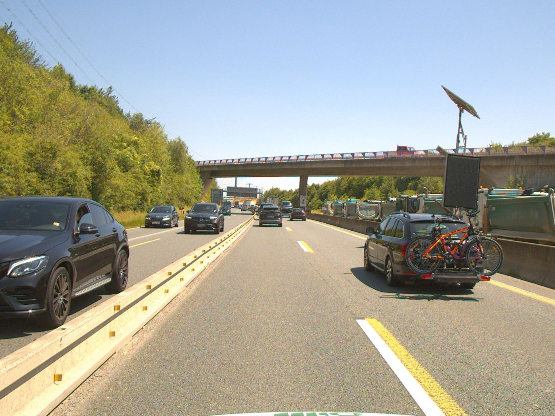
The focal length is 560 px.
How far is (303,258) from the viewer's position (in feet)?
54.7

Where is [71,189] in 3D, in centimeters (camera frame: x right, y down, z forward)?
(-1299, -111, 3564)

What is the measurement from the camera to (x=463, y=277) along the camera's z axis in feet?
30.7

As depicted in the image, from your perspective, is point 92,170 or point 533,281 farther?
point 92,170

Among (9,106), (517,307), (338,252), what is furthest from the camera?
(9,106)

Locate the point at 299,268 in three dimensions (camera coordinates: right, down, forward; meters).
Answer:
(0.56, 1.45, 14.16)

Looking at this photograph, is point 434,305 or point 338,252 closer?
point 434,305

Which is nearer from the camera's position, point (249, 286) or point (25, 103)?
point (249, 286)

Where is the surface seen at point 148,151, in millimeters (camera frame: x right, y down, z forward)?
(-13952, -5829, 61098)

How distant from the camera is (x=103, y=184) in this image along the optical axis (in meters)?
44.2

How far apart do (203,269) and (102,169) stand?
104 ft

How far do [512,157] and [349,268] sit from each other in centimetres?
5978

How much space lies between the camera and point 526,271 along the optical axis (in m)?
13.2

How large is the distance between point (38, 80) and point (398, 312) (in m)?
42.8

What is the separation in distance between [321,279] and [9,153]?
20589 mm

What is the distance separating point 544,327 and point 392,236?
4.39 m

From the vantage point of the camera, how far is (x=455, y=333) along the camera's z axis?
693cm

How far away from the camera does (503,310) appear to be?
8.59 m

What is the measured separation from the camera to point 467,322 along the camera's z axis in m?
7.62

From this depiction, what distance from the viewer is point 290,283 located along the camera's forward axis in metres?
11.3

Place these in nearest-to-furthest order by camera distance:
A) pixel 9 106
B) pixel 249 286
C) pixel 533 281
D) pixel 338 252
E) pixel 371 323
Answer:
pixel 371 323, pixel 249 286, pixel 533 281, pixel 338 252, pixel 9 106

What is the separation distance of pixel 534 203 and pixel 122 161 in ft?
135

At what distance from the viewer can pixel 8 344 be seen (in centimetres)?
624
